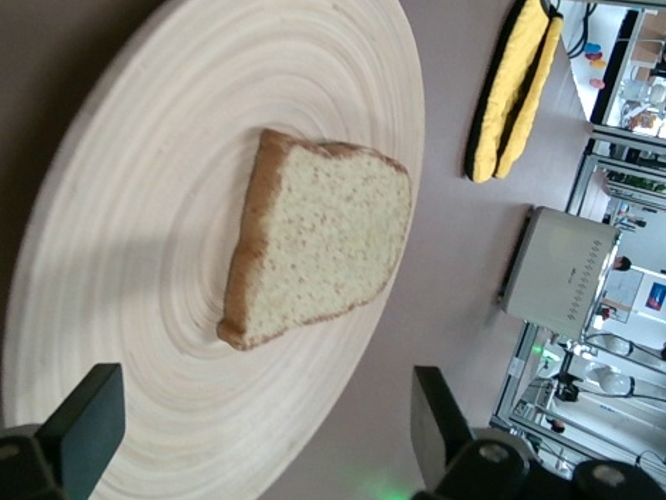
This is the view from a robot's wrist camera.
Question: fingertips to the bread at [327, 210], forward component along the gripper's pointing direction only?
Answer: Still 15.4 cm.

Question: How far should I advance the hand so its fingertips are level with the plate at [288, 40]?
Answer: About 10.3 cm.

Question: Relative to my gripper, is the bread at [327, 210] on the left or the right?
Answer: I'd say right.

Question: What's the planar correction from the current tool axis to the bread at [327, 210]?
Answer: It's 2.5 cm right and 4.0 cm up.

